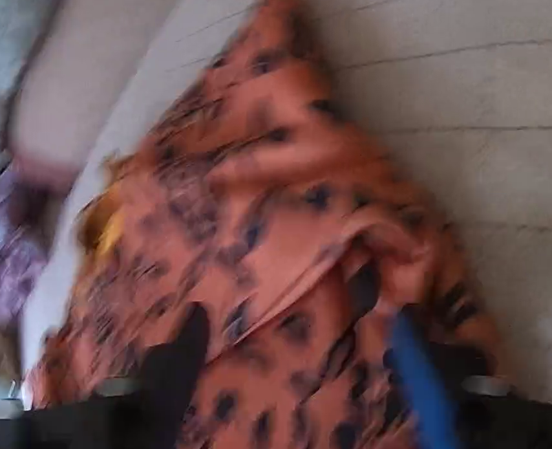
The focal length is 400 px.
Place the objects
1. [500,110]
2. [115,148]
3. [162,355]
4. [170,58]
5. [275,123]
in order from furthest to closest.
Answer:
[115,148], [170,58], [275,123], [500,110], [162,355]

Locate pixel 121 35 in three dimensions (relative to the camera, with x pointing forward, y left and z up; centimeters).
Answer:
(42.5, 19.4, 22.9)

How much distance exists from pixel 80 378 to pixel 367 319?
342 millimetres

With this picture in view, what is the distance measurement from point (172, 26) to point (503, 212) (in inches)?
16.31

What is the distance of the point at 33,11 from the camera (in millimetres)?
345

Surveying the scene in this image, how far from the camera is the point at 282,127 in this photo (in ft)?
0.554

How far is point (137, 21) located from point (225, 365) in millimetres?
413

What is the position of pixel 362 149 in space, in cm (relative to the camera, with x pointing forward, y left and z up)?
(14.7, -3.3, 2.8)

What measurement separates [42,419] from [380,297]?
0.109 metres

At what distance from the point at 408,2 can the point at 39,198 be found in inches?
28.69

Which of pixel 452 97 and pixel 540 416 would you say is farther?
pixel 452 97

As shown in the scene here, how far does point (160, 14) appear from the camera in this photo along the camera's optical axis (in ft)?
1.365

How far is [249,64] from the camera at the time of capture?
0.198 meters

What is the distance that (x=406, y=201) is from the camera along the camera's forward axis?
13.2 cm

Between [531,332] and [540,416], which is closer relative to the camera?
[540,416]

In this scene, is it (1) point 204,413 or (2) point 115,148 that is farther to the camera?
(2) point 115,148

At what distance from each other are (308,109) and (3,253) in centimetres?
66.6

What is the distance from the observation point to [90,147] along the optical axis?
0.547 metres

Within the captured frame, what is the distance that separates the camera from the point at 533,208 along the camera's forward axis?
4.36 inches

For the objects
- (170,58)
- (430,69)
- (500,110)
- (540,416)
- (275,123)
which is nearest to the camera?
(540,416)

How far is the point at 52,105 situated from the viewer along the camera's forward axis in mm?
479

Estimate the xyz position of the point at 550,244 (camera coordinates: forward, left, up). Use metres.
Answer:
(0.105, -0.087, -0.007)

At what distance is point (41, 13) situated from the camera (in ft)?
1.161
